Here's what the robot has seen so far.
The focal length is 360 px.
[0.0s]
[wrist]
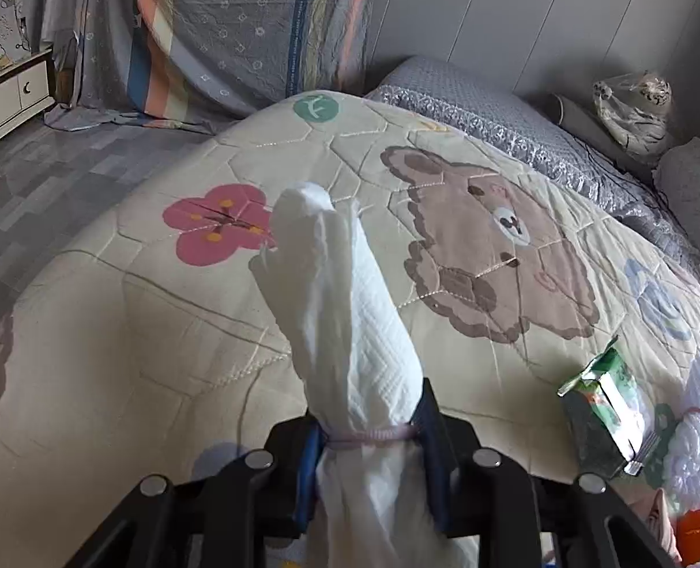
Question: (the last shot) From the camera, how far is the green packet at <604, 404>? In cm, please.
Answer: 14.7

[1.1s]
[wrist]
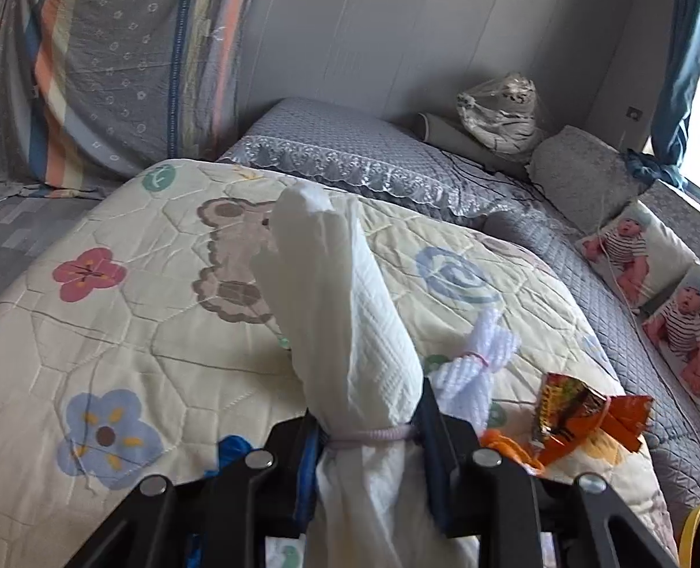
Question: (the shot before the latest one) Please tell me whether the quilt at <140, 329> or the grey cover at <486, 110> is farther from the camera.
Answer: grey cover

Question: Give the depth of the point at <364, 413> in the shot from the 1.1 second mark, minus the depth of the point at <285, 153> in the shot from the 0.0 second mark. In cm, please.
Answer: -19.6

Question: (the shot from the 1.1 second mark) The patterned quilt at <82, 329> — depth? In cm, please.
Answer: 23.3

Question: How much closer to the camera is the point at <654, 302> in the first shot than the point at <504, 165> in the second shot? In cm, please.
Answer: 152.1

